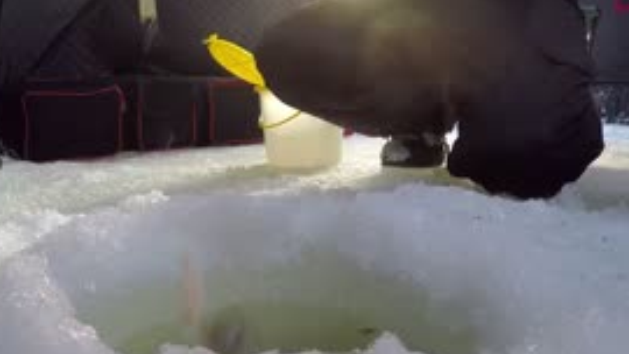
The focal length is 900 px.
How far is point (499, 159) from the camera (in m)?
1.059
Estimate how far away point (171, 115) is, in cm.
168.4
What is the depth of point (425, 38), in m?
1.109
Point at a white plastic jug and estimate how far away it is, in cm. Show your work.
Position in the image: (297, 136)
Edges: (259, 110), (336, 164)
Size in pixels = √((336 − 259)² + (164 − 110)²) = 94 px
True size ≈ 14.3 cm
Distance = focal length × true size ÷ size in pixels = 900 × 14.3 ÷ 94 = 136.9 cm
